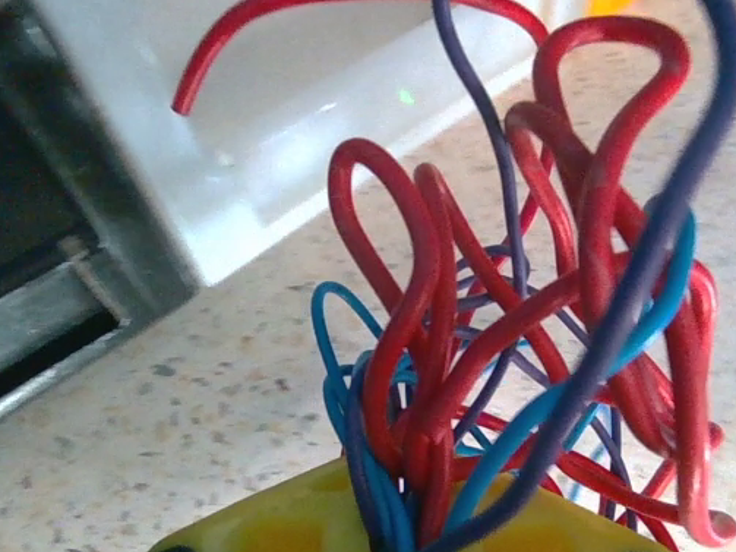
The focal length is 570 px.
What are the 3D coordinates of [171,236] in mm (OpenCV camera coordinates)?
(-35, -7, 104)

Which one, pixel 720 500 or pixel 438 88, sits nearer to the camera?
pixel 438 88

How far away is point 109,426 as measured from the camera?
0.14m

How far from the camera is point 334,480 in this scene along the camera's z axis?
80 mm

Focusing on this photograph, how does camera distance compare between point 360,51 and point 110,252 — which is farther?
point 360,51

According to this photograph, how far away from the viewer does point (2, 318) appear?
0.319 feet

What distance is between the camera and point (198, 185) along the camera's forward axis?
3.99 inches

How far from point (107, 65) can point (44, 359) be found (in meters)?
0.06

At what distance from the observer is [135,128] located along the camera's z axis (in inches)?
3.44

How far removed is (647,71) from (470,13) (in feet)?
0.35

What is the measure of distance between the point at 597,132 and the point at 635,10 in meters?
0.05

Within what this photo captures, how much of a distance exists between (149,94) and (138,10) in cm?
7.6

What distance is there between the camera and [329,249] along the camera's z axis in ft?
0.52

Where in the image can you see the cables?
(545,355)

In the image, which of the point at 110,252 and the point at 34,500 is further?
the point at 34,500

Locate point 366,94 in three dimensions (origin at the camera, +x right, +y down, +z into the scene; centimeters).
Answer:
(0.0, -3.8, 12.0)

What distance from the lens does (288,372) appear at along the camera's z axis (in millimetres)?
152

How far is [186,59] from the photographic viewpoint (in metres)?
0.15
